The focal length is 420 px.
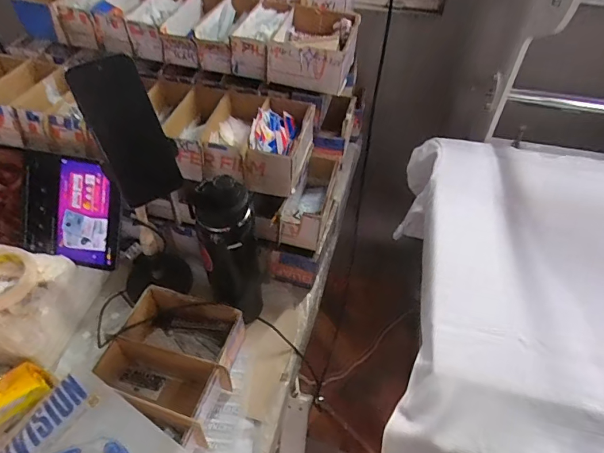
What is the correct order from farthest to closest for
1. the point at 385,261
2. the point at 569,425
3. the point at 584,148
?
1. the point at 385,261
2. the point at 584,148
3. the point at 569,425

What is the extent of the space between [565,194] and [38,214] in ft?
2.873

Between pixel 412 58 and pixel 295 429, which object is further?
pixel 412 58

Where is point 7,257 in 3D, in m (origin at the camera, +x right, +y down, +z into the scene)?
(-0.429, 0.046, 0.615)

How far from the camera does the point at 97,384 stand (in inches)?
20.84

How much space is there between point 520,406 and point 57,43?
1000 mm

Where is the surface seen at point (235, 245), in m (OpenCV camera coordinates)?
(-0.086, 0.025, 0.546)

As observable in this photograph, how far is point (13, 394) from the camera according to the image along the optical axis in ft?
1.762

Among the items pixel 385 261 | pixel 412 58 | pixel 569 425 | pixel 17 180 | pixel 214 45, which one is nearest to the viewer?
pixel 569 425

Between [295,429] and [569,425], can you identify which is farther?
[295,429]

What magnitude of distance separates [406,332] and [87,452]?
1.186 meters

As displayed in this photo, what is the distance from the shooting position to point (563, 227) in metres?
0.697

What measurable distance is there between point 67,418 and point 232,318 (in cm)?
23.4

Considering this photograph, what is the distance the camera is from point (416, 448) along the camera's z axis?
0.471 meters

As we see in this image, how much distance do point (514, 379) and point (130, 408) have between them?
461 millimetres

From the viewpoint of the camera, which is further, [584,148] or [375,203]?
[375,203]

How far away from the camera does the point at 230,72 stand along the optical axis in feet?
2.515

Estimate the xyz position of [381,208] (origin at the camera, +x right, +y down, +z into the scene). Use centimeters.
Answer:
(25.4, -5.6, 134.5)

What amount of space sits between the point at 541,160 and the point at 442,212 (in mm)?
270

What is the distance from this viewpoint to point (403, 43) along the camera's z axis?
114.3 cm

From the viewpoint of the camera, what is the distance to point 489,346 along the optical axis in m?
0.532

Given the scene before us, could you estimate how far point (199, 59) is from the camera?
75.5 centimetres

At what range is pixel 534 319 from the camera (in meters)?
0.573
